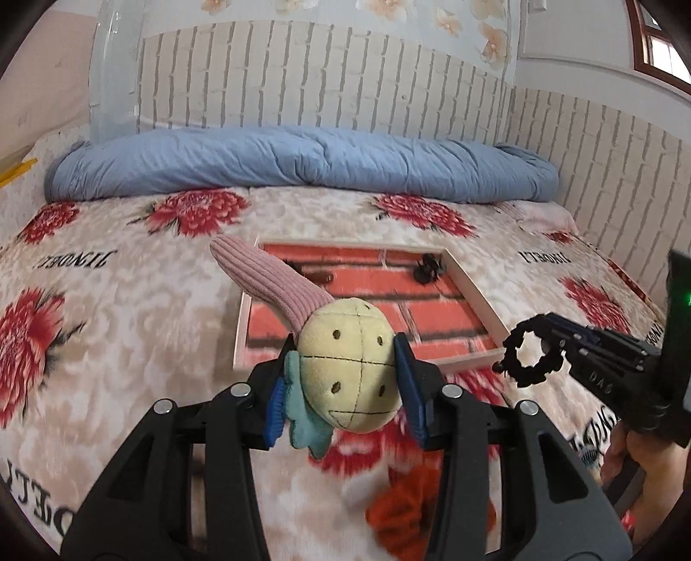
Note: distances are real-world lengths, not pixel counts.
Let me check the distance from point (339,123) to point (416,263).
A straight line from point (339,123) to point (416,263) would be 33.3 inches long.
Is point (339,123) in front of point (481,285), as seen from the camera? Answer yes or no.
No
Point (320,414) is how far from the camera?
The z-distance from the camera to point (320,414) is 3.7 inches.
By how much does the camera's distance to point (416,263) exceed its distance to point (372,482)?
Along the optical axis, point (416,263) is offset behind point (372,482) by 11.4 inches.
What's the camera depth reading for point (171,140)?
The distance from the camera to point (171,140) is 23.9 inches.
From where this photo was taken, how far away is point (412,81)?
Measured from the camera, point (412,81) is 36.9 inches away.
